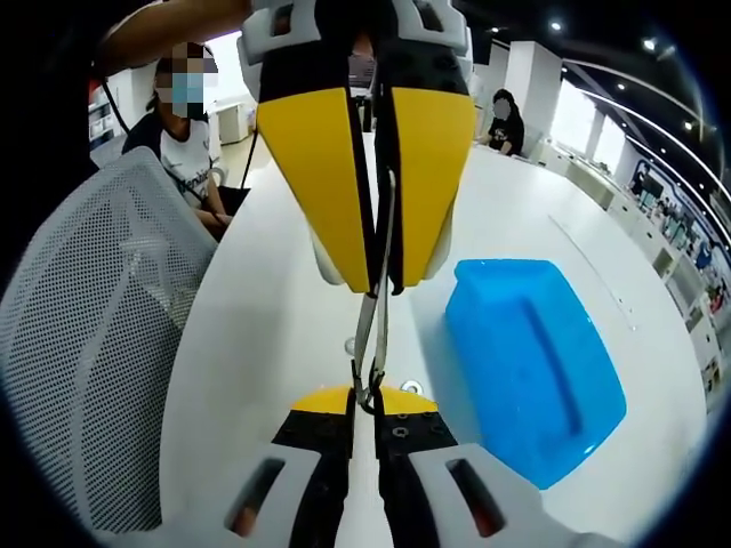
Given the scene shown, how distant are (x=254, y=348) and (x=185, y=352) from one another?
0.213ft

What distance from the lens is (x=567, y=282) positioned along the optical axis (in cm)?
16.7

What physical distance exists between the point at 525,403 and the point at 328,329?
17.0cm

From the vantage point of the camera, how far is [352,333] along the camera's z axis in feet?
0.60

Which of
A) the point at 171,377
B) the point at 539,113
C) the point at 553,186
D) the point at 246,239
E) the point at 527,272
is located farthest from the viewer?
the point at 539,113

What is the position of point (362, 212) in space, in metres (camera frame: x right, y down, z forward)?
(-0.001, -0.014, 0.049)

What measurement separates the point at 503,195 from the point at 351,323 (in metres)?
0.42

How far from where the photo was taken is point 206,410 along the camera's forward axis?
12.3 centimetres

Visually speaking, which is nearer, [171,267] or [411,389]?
[411,389]

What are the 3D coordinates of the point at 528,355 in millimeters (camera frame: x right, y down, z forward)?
(141, 68, 172)

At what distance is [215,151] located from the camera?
8.294ft

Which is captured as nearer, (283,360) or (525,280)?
(283,360)

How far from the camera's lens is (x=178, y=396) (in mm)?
124

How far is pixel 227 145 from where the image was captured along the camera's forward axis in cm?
307.8

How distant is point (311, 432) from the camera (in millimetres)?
66

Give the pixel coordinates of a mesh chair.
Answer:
(93, 344)

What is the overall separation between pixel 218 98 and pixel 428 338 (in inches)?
192.92

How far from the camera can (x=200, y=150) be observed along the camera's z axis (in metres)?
0.56
